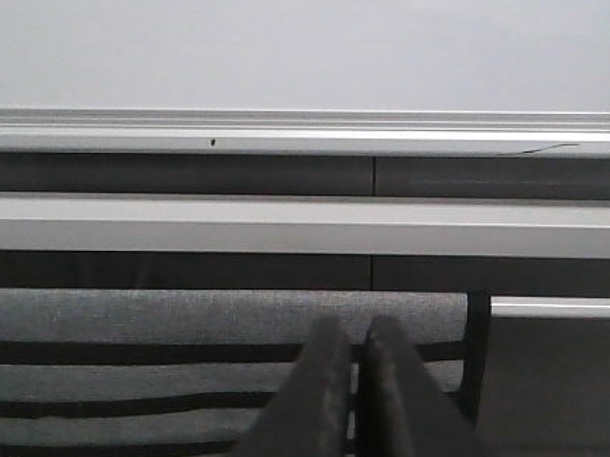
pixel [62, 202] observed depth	33.4 cm
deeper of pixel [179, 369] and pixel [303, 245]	pixel [179, 369]
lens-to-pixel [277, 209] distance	32.5 cm
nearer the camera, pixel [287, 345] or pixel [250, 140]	pixel [250, 140]
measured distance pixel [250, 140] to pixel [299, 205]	4.4 cm
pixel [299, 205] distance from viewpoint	32.5 cm
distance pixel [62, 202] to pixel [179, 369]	11.0 cm
